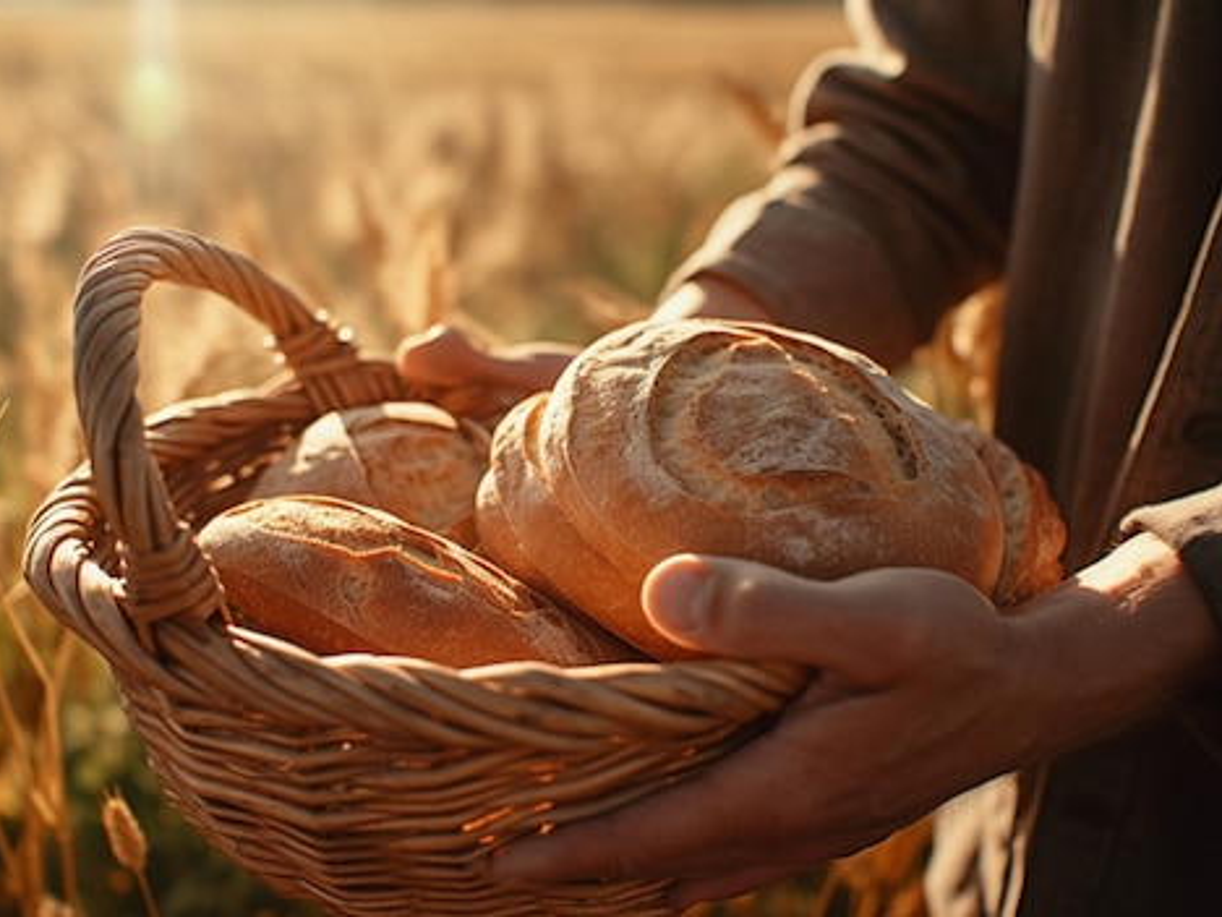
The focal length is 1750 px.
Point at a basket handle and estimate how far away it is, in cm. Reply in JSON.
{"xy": [126, 421], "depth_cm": 55.5}
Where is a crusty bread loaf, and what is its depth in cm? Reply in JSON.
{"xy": [748, 466], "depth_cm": 63.2}
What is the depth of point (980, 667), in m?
0.54
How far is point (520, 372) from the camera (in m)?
0.81
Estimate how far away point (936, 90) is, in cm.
83.4
